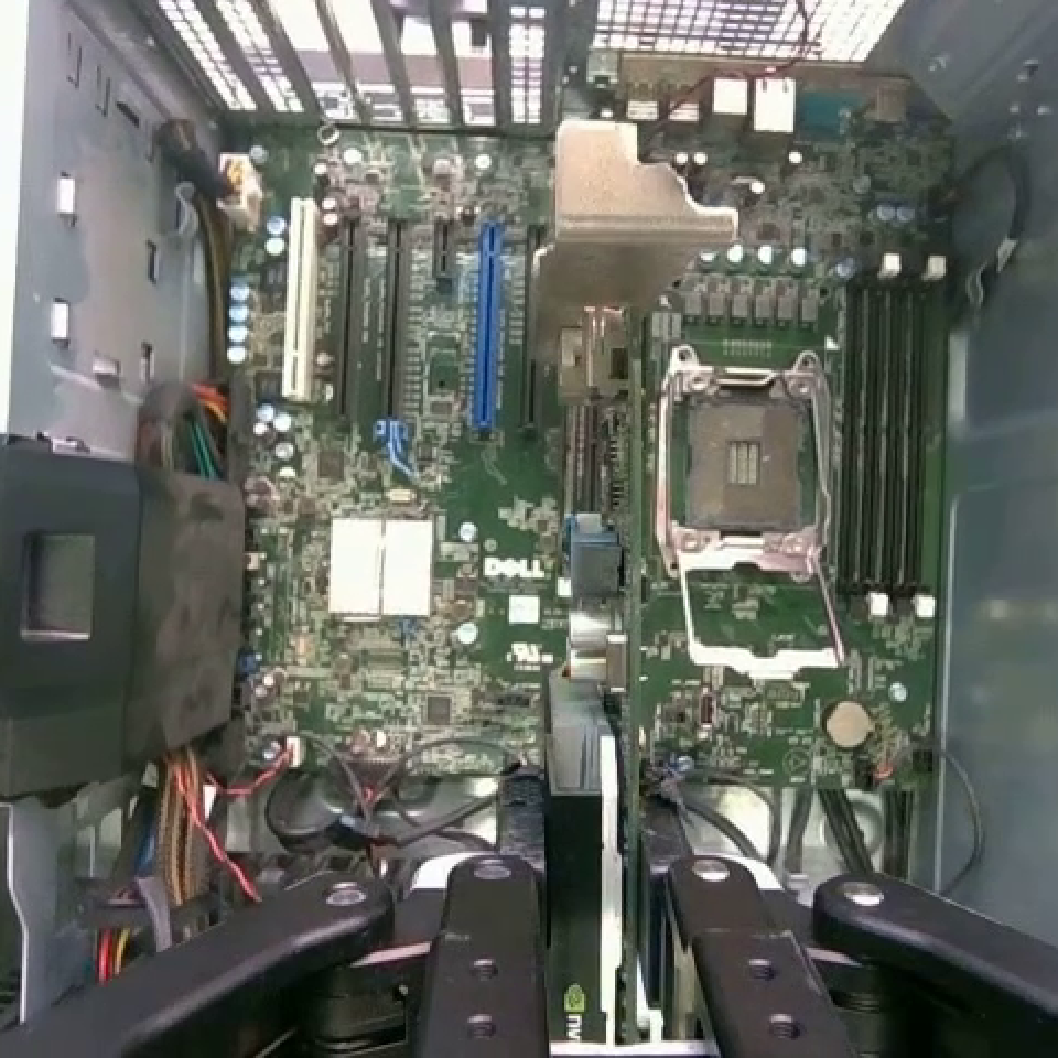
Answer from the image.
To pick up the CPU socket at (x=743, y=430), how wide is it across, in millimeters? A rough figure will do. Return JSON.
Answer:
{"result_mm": 78}
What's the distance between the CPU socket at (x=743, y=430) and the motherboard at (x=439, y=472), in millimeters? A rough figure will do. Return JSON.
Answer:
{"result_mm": 136}
